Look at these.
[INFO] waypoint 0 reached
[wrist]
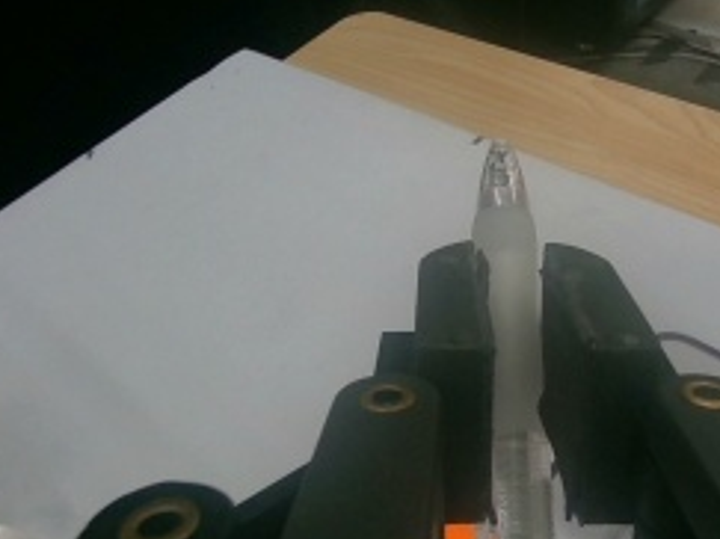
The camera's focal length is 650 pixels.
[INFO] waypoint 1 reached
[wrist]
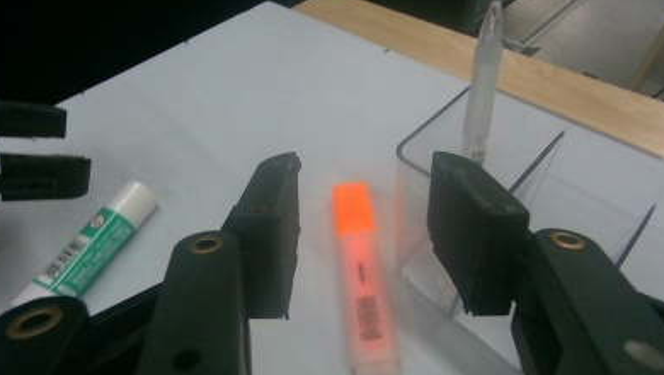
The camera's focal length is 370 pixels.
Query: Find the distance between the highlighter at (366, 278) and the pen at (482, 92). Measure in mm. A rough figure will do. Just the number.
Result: 113
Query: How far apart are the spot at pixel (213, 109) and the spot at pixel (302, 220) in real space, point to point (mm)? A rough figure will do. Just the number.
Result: 159
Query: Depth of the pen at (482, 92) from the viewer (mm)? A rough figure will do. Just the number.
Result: 158
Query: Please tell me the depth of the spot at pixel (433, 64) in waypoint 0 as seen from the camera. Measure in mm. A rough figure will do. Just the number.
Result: 436
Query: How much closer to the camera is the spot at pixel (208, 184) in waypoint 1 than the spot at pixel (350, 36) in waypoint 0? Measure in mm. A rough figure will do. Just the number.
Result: 199
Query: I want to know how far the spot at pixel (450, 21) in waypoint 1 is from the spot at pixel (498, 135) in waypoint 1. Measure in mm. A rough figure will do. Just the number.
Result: 1290
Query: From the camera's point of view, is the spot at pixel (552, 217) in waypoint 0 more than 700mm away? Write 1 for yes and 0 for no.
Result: 0
